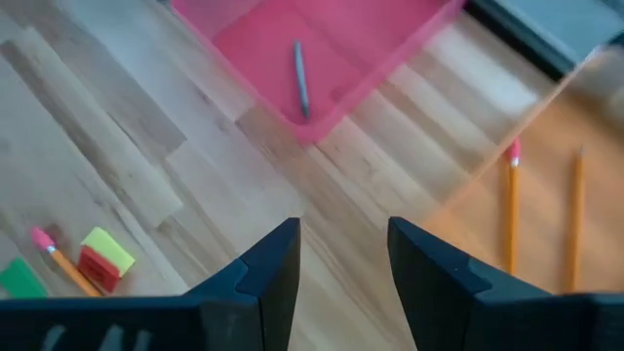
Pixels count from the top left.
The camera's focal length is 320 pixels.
### For a straight-on approach to the green eraser at pixel (20, 283), what lateral and vertical repositioning does the gripper need first?
28 centimeters to the left / 13 centimeters down

### teleop check: sideways distance from claw to the red block?
21 centimeters to the left

### Estimate the distance from the fingertips to the yellow eraser at pixel (98, 240).
29 centimeters

### Determine the vertical component, in the gripper camera image, of the red block's offset from the gripper's pointing line.
12 centimeters down

### The pencil at pixel (579, 164), relative to the gripper: left side or right side?
Right

### From where this photo was taken, how far away is the red block?
28 centimeters

### How far should the end effector advance along its axis to be level with the pencil at pixel (579, 164)?
20 centimeters

